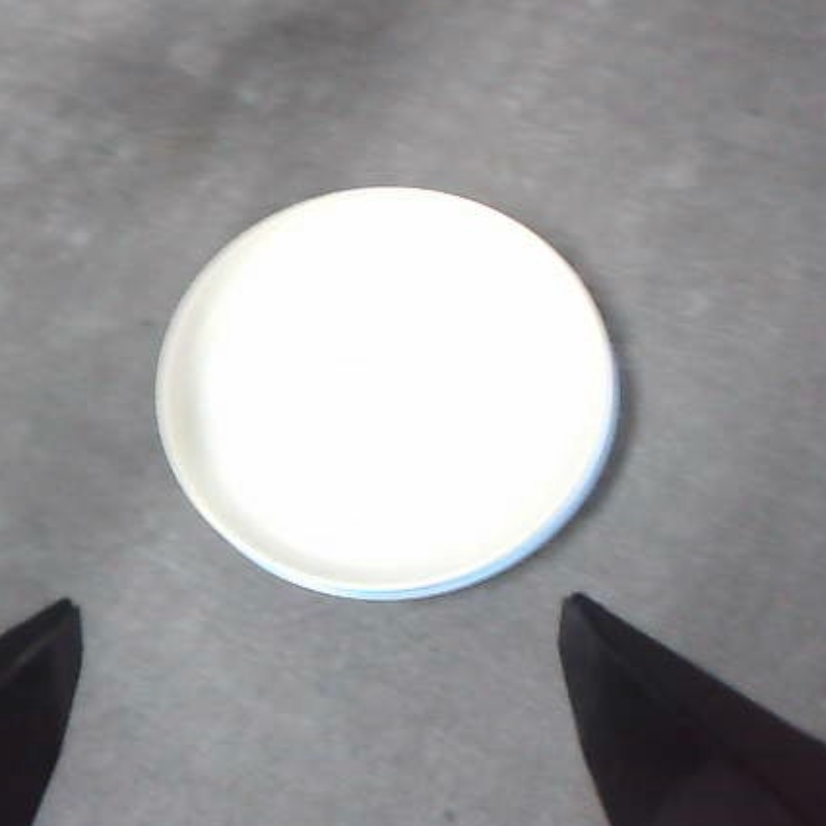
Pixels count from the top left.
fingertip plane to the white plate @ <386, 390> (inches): 11.6
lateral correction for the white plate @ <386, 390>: right
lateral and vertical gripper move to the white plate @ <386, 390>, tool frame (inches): right: 1.3, down: 2.7
